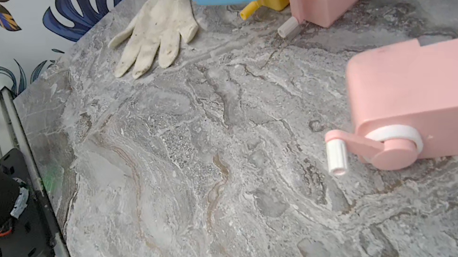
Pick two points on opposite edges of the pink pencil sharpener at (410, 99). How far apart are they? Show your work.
True size ≈ 7.7 cm
Endpoints: (399, 43), (423, 158)
Size in the image = sqrt((423 - 399)^2 + (158 - 43)^2) = 117 px
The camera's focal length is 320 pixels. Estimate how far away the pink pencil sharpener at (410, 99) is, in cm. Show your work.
Distance from the camera = focal length * true size / size in the image = 320 * 7.7 / 117 = 21.1 cm
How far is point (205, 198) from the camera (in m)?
0.29
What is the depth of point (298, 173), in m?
0.26
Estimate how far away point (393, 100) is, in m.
0.20
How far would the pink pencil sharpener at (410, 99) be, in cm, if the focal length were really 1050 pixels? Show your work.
Distance from the camera = focal length * true size / size in the image = 1050 * 7.7 / 117 = 69.1 cm
